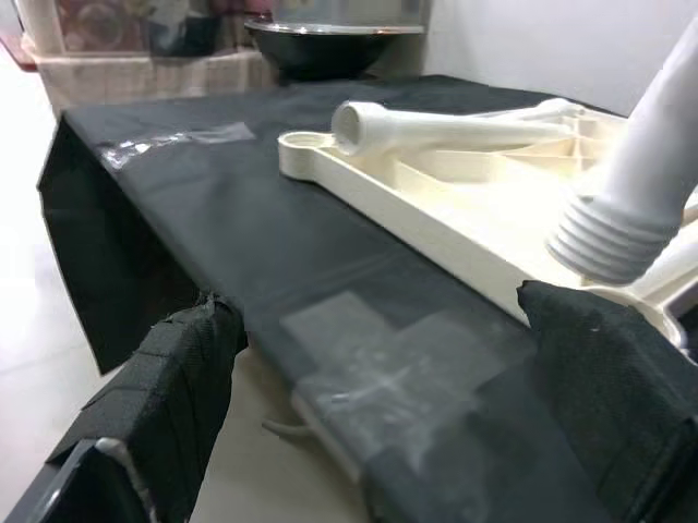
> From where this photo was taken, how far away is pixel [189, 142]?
roughly 52.7 cm
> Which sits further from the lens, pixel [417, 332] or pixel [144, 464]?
pixel [417, 332]
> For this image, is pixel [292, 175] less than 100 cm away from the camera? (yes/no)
yes
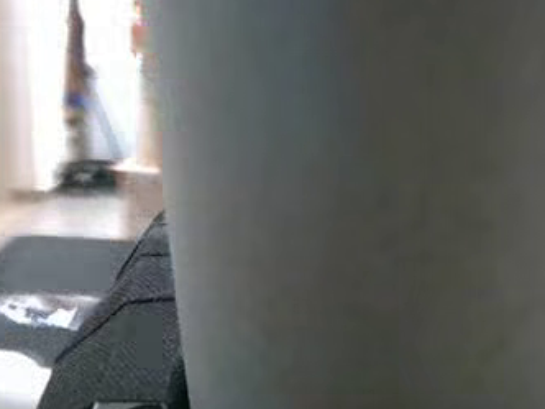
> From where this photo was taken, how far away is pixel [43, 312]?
roughly 63.3 cm
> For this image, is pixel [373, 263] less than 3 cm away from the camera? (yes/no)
no
